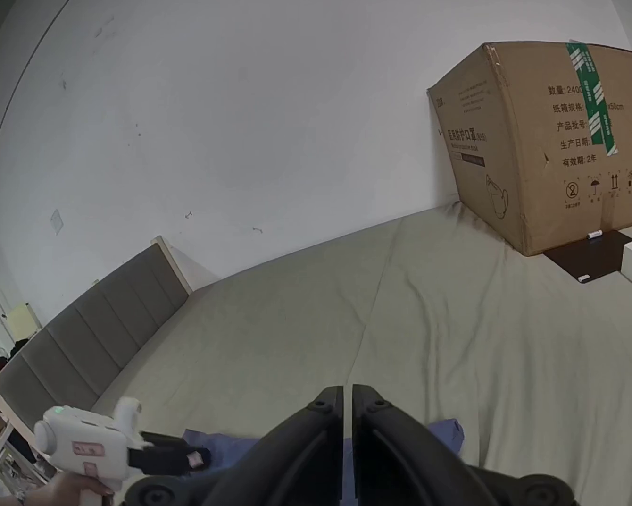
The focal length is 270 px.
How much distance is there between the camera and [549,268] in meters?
0.43

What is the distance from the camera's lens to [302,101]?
1.02m

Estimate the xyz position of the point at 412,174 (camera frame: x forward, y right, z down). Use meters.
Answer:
(1.059, 0.402, -0.340)

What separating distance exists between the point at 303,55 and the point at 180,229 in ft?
3.45

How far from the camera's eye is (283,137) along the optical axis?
1.10 metres

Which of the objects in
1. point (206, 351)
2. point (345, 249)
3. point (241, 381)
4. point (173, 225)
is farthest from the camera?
point (173, 225)

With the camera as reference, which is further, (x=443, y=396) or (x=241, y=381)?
(x=241, y=381)

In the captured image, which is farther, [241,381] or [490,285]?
[241,381]

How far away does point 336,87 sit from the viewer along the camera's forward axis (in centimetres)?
97.8

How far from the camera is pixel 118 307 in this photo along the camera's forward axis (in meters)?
1.00

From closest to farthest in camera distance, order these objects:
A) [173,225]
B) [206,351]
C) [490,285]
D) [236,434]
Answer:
[236,434]
[490,285]
[206,351]
[173,225]

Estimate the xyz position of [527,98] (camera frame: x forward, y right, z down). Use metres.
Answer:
(0.377, 0.418, -0.336)

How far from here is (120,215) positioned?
140.3cm

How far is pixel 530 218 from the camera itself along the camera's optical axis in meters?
0.47

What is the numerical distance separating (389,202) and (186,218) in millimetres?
1027

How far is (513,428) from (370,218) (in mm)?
1020

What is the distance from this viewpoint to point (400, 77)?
0.91m

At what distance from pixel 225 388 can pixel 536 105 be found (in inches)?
36.04

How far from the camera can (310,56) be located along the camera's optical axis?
37.04 inches

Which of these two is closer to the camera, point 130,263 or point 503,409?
point 503,409

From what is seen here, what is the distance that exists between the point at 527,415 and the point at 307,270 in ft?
2.71

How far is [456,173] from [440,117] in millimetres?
239

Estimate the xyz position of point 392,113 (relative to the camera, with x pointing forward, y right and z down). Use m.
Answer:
(0.979, 0.297, -0.578)
